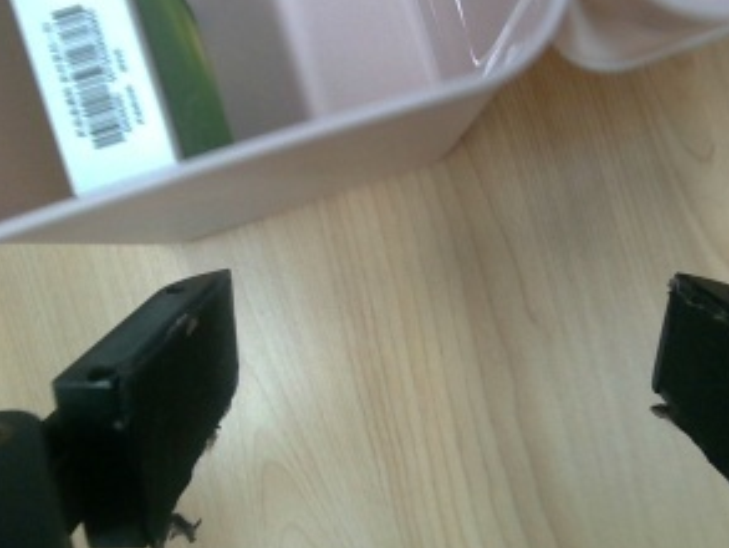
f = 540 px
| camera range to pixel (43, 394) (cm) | 24.4 |
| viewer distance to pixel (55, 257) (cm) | 24.2 |
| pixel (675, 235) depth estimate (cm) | 23.3 |
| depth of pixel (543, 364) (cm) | 23.7 |
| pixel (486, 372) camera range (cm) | 23.8 |
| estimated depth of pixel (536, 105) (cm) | 23.3 |
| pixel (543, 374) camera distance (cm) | 23.7 |
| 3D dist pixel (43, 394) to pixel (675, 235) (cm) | 28.8 |
